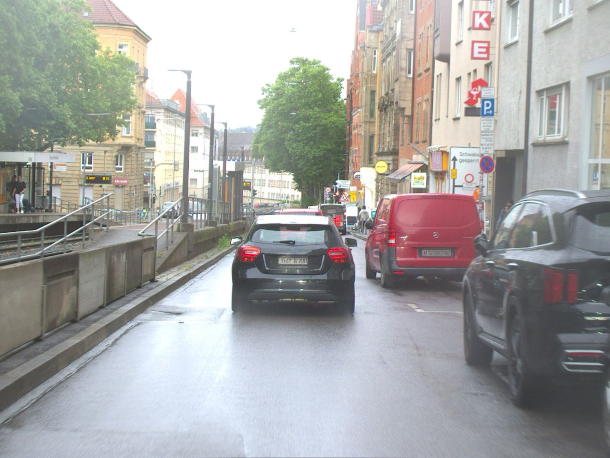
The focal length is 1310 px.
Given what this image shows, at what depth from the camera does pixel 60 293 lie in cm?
1317

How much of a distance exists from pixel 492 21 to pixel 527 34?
4.62 ft

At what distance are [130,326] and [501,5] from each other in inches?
1104

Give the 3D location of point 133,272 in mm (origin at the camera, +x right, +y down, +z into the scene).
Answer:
(-2465, 622, 18735)

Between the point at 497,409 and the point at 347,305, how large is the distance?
7471mm

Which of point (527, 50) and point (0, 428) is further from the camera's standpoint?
point (527, 50)

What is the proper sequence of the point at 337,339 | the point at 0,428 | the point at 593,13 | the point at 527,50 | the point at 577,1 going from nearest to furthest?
the point at 0,428, the point at 337,339, the point at 593,13, the point at 577,1, the point at 527,50

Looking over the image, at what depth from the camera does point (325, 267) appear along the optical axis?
1759cm

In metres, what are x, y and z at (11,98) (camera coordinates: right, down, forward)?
(-15.03, -6.63, 66.78)

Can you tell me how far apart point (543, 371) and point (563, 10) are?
25215 millimetres

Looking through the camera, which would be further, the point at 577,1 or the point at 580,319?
the point at 577,1

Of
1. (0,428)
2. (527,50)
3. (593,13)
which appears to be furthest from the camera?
(527,50)

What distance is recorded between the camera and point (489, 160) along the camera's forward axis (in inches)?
1277

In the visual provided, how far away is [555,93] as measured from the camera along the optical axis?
111ft

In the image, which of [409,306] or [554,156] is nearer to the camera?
[409,306]

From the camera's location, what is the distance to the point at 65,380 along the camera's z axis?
460 inches

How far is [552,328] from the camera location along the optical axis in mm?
9276

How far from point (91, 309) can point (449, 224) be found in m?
10.7

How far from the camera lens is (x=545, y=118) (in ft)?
113

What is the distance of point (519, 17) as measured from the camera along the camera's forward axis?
37628mm

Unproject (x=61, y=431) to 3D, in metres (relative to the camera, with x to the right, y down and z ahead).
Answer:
(-1.74, 1.44, 9.37)

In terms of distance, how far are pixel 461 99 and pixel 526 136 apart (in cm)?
1470

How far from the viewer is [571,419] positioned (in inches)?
374
